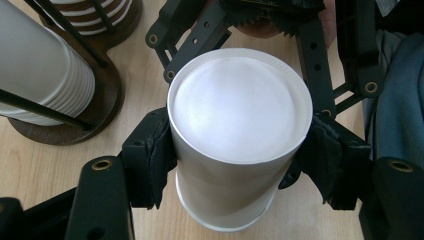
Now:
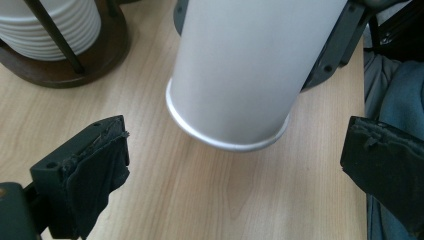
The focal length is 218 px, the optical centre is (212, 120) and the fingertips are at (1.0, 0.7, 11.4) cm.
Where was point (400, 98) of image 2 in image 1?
[396, 90]
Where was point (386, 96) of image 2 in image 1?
[383, 87]
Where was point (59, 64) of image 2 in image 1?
[68, 126]
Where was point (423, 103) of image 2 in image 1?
[420, 95]
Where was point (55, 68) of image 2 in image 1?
[66, 130]
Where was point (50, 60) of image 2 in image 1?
[60, 124]
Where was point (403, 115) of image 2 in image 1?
[399, 110]
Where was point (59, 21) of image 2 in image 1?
[58, 99]
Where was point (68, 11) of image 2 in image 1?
[64, 88]
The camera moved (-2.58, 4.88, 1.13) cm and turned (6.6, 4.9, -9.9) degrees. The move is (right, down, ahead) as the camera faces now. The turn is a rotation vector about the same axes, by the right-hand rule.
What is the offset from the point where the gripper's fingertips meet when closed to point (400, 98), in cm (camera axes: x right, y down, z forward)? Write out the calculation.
Match in image 1: (396, 90)
Lens distortion: small
Corrected for the turn = (396, 90) rotated by (-6.6, -4.9, 9.9) degrees = (366, 145)
Shift in y = 145 − 98 = 47 px
Pixels from centre = 145 − 120 = 25 px
Depth = (focal length × move down − pixels from centre × move ahead) / shift = (218 × 4.88 − 25 × 1.13) / 47 = (1063.84 − 28.25) / 47 = 1035.59 / 47 = 22.0 cm
Right of the camera ≈ 19.3 cm
Down from the camera ≈ -2.2 cm
From the fingertips = (right, down, depth) − fingertips = (19.3, -2.2, 22.0) − (1.0, 0.7, 11.4) = (18.3, -2.9, 10.6) cm
Between the fingers? no
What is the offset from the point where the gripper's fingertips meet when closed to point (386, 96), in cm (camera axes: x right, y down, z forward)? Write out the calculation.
Match in image 1: (383, 87)
Lens distortion: small
Corrected for the turn = (383, 87) rotated by (-6.6, -4.9, 9.9) degrees = (355, 140)
Shift in y = 140 − 96 = 44 px
Pixels from centre = 140 − 120 = 20 px
Depth = (focal length × move down − pixels from centre × move ahead) / shift = (218 × 4.88 − 20 × 1.13) / 44 = (1063.84 − 22.6) / 44 = 1041.24 / 44 = 23.7 cm
Right of the camera ≈ 19.2 cm
Down from the camera ≈ -2.6 cm
From the fingertips = (right, down, depth) − fingertips = (19.2, -2.6, 23.7) − (1.0, 0.7, 11.4) = (18.2, -3.3, 12.3) cm
Between the fingers? no
